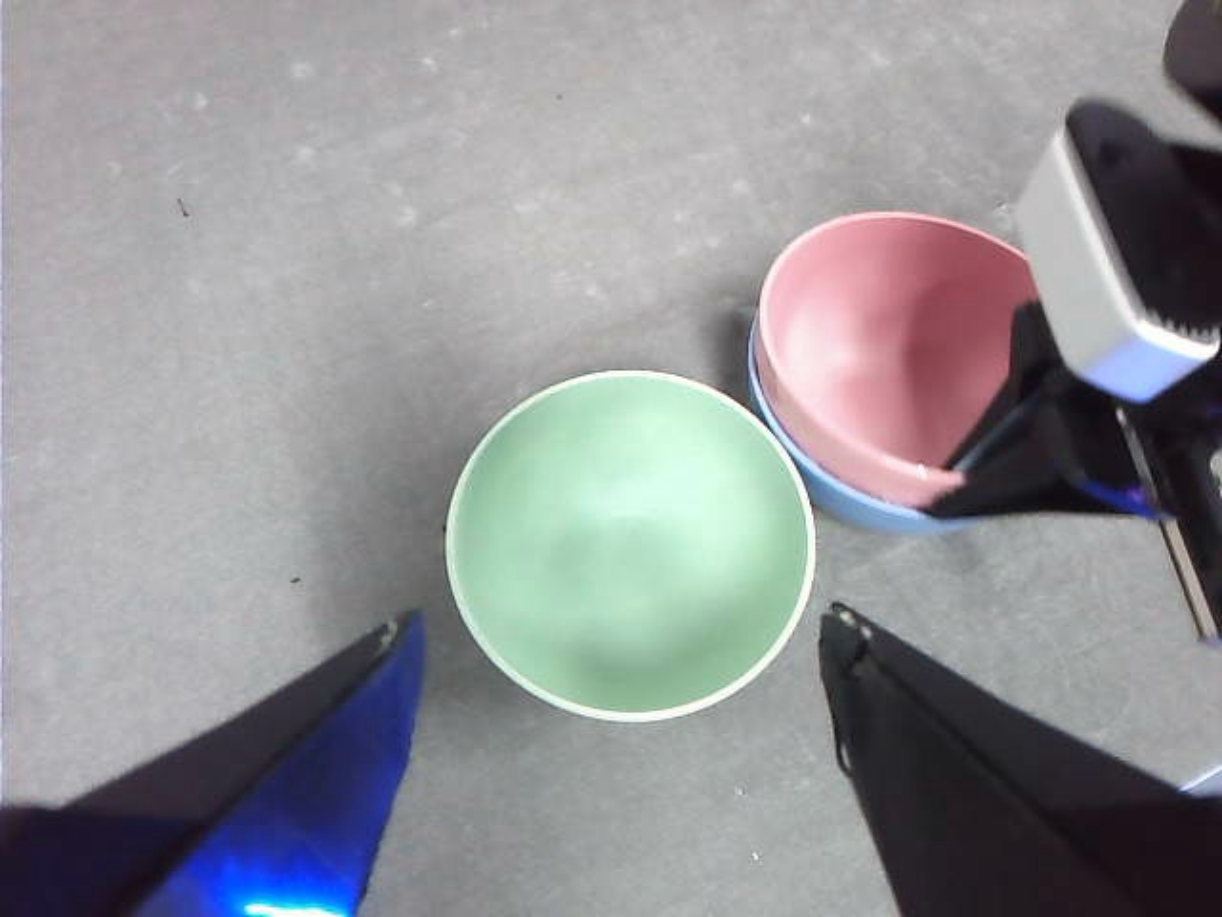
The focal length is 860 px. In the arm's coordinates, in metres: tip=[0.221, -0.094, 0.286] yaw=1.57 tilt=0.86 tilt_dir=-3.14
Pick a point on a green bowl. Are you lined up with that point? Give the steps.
Green bowl: at (631, 545)
Where the gripper would land if lowered straight down: (635, 849)
Error right in the image ≈ -0.001 m
Error up in the image ≈ 0.134 m
Image right, in the arm's axes = (cos(yaw), sin(yaw)) = (cos(1.57), sin(1.57)) = (0.001, 1.000)
Image up, in the arm's axes = (-sin(yaw), cos(yaw)) = (-1.000, 0.001)
Move = error right * image right + error up * image up = -0.001 * (0.001, 1.000) + 0.134 * (-1.000, 0.001) = (-0.134, -0.001) m
Target = tip + move = (0.221, -0.094) + (-0.134, -0.001) = (0.087, -0.095) m
Distance to move = sqrt((-0.134)^2 + (-0.001)^2) = 0.134 m
Lined up (within 0.02 m)? 0.134 >= 0.02, so no
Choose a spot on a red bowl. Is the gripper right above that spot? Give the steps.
Red bowl: at (888, 352)
Where the gripper would land if lowered straight down: (635, 849)
Error right in the image ≈ 0.131 m
Error up in the image ≈ 0.227 m
Image right, in the arm's axes = (cos(yaw), sin(yaw)) = (cos(1.57), sin(1.57)) = (0.001, 1.000)
Image up, in the arm's axes = (-sin(yaw), cos(yaw)) = (-1.000, 0.001)
Move = error right * image right + error up * image up = 0.131 * (0.001, 1.000) + 0.227 * (-1.000, 0.001) = (-0.227, 0.131) m
Target = tip + move = (0.221, -0.094) + (-0.227, 0.131) = (-0.006, 0.037) m
Distance to move = sqrt((-0.227)^2 + 0.131^2) = 0.262 m
Lined up (within 0.02 m)? 0.262 >= 0.02, so no
